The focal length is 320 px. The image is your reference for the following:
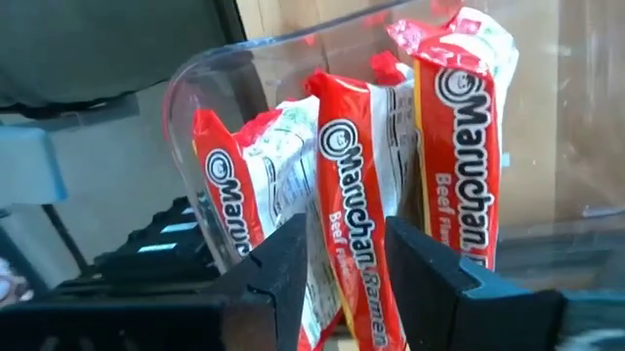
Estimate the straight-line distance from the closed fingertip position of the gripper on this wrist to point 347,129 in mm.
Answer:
35

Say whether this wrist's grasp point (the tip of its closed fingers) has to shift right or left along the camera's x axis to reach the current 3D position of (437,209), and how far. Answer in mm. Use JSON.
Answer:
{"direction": "right", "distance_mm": 33}

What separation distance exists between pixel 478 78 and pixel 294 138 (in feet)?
0.241

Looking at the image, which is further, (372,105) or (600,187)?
(600,187)

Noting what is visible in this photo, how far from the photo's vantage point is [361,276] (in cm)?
13.6

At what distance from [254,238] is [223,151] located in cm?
3.9

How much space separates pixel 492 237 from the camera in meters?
0.115

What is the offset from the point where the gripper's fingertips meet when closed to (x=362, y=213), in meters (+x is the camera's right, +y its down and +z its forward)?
(0.007, -0.004, 0.016)

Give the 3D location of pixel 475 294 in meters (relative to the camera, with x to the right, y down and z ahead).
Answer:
(0.028, 0.022, 0.057)

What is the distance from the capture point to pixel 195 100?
0.127 meters

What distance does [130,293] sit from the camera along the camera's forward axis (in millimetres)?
305

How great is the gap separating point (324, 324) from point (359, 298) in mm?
32

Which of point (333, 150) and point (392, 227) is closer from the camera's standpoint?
point (392, 227)

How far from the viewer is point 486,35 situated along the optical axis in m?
0.114

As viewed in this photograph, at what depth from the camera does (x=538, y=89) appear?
18.8 cm

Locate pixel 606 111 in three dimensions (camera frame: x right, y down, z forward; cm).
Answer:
(17.1, -3.8, 18.6)

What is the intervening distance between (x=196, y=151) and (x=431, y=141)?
90mm

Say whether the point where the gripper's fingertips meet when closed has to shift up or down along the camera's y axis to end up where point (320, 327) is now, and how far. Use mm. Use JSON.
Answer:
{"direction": "down", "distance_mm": 58}

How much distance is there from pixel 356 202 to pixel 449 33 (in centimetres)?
6.8

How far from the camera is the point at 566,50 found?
7.02 inches

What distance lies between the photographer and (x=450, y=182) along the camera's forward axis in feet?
0.364

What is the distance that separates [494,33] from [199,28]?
202 mm

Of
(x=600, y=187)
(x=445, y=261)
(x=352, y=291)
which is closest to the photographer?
(x=445, y=261)

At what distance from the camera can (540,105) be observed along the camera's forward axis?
19.1cm

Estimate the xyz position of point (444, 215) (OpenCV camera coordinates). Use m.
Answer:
(0.046, 0.015, 0.116)

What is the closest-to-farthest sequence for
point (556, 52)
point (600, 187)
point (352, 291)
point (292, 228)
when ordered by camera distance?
point (292, 228)
point (352, 291)
point (556, 52)
point (600, 187)

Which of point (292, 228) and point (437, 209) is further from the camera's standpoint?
point (437, 209)
